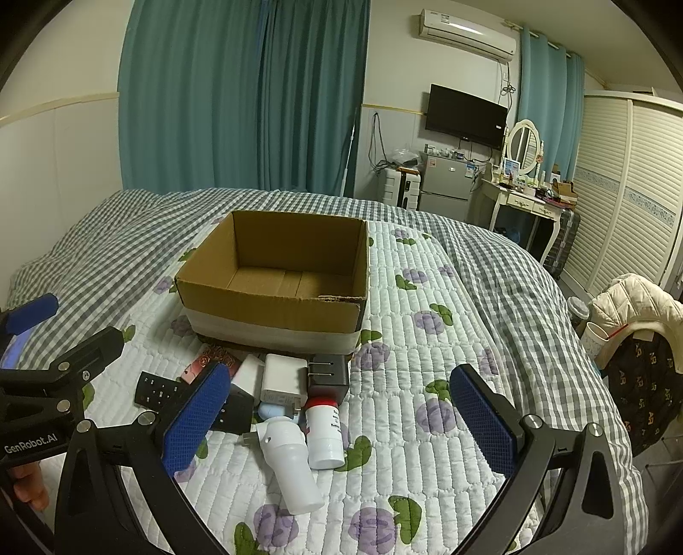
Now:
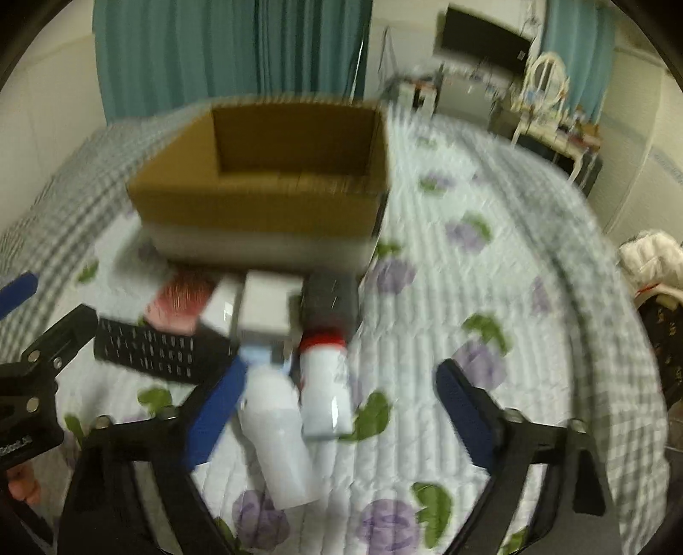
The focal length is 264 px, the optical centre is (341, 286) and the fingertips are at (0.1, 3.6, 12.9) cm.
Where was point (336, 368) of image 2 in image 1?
[331, 421]
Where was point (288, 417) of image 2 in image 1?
[298, 449]
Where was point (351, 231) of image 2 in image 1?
[340, 328]
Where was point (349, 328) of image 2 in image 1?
[340, 394]
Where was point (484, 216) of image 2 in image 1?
[446, 306]
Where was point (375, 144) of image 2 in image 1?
[360, 252]
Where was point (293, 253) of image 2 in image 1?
[299, 341]
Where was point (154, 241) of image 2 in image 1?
[191, 322]
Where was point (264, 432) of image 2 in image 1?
[280, 459]
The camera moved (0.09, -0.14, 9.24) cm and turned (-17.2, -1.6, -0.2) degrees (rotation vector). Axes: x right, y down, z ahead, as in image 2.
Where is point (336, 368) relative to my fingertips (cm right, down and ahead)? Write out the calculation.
Same point in image 1: (331, 421)
Lens distortion: too large to triangulate
Depth ≈ 18.2 cm
Right of the camera ≈ -0.3 cm
Down from the camera ≈ 5.8 cm
From the fingertips = (right, down, depth) − fingertips = (-0.3, 5.8, 18.2) − (0.1, 3.6, 12.9) = (-0.4, 2.2, 5.3) cm
Would closing now pinch that exact spot? no
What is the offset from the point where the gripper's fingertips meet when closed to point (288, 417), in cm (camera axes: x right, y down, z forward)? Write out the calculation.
Same point in image 1: (298, 449)
Lens distortion: too large to triangulate
Depth ≈ 15.2 cm
Right of the camera ≈ -3.4 cm
Down from the camera ≈ 8.4 cm
From the fingertips = (right, down, depth) − fingertips = (-3.4, 8.4, 15.2) − (0.1, 3.6, 12.9) = (-3.5, 4.8, 2.3) cm
Would closing now pinch that exact spot? no
